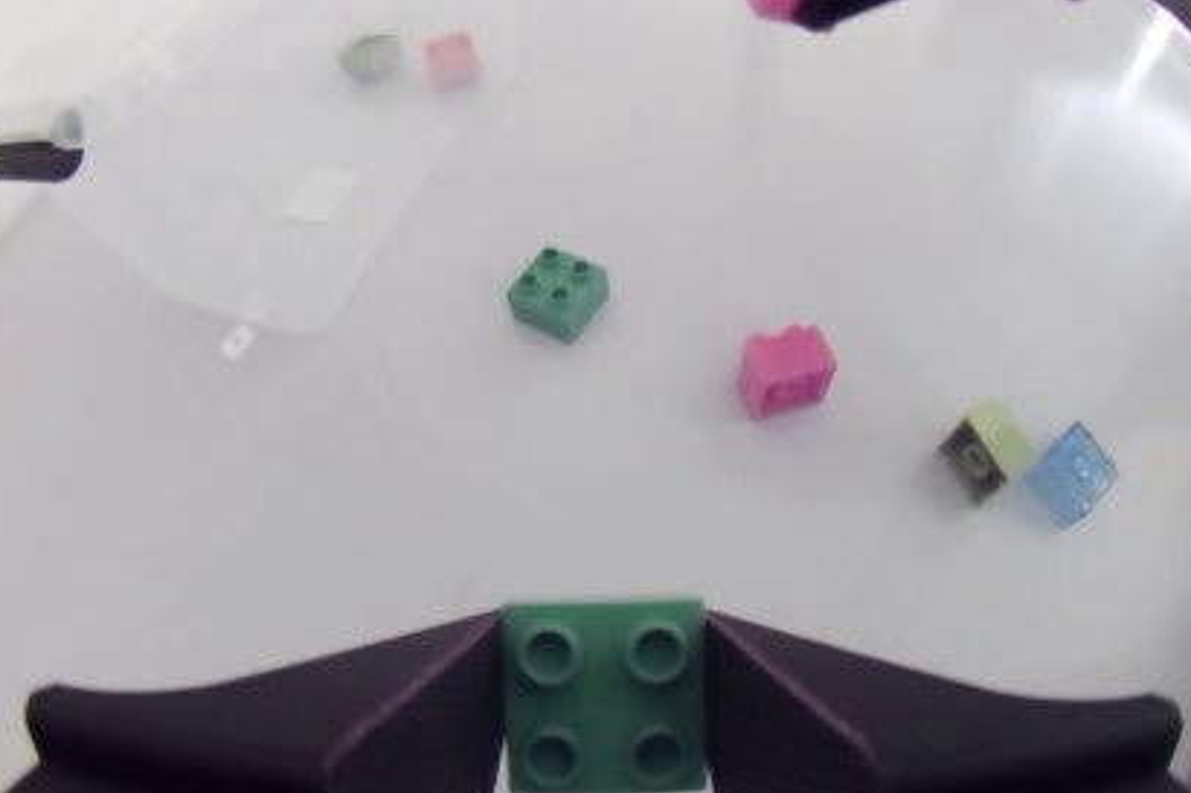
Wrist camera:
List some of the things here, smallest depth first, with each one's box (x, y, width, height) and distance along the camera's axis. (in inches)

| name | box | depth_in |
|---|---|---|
| blue translucent toy brick | [1025, 421, 93, 108] | 8.7 |
| light pink toy brick | [738, 325, 99, 93] | 9.2 |
| light pink toy brick | [424, 32, 55, 55] | 14.9 |

